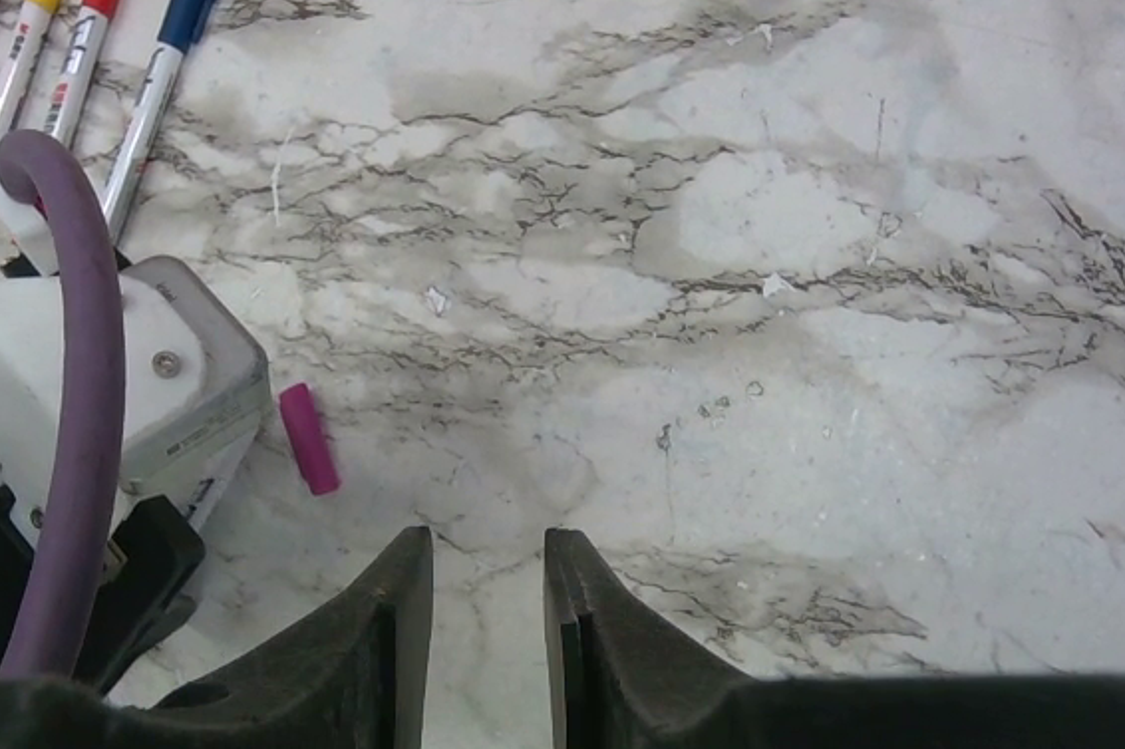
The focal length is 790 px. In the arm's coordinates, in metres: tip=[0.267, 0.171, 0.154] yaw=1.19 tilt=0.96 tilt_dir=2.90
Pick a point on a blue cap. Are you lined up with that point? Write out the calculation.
Blue cap: pixel (187, 6)
Going straight down, the gripper lands at: (572, 519)
Error right in the picture ≈ -0.148 m
Error up in the picture ≈ 0.199 m
Picture right, in the arm's axes = (cos(yaw), sin(yaw)) = (cos(1.19), sin(1.19)) = (0.372, 0.928)
Picture up, in the arm's axes = (-sin(yaw), cos(yaw)) = (-0.928, 0.372)
Move = error right × picture right + error up × picture up = -0.148 × (0.372, 0.928) + 0.199 × (-0.928, 0.372) = (-0.240, -0.063) m
Target = tip + move = (0.267, 0.171) + (-0.240, -0.063) = (0.027, 0.108) m
Distance to move = √((-0.240)² + (-0.063)²) = 0.248 m
Lined up (within 0.02 m)? 0.248 ≥ 0.02, so no
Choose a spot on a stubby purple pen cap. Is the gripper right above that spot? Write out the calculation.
Stubby purple pen cap: pixel (303, 422)
Going straight down, the gripper lands at: (572, 519)
Error right in the picture ≈ -0.101 m
Error up in the picture ≈ 0.036 m
Picture right, in the arm's axes = (cos(yaw), sin(yaw)) = (cos(1.19), sin(1.19)) = (0.372, 0.928)
Picture up, in the arm's axes = (-sin(yaw), cos(yaw)) = (-0.928, 0.372)
Move = error right × picture right + error up × picture up = -0.101 × (0.372, 0.928) + 0.036 × (-0.928, 0.372) = (-0.071, -0.080) m
Target = tip + move = (0.267, 0.171) + (-0.071, -0.080) = (0.196, 0.091) m
Distance to move = √((-0.071)² + (-0.080)²) = 0.107 m
Lined up (within 0.02 m)? 0.107 ≥ 0.02, so no
